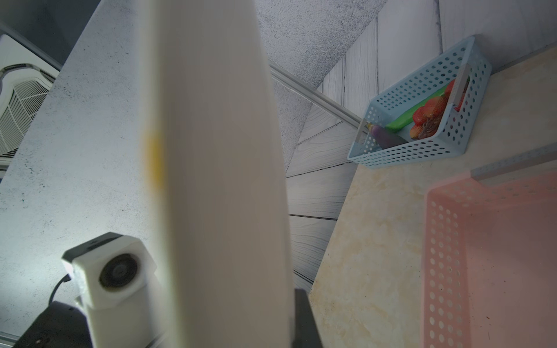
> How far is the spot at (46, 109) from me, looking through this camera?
about 49.2 cm
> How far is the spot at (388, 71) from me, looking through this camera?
about 50.6 cm
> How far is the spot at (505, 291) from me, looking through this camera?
about 24.8 cm
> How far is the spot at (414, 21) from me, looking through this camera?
about 39.0 cm
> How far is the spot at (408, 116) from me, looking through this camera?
about 51.2 cm
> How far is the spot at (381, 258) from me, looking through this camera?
about 44.5 cm
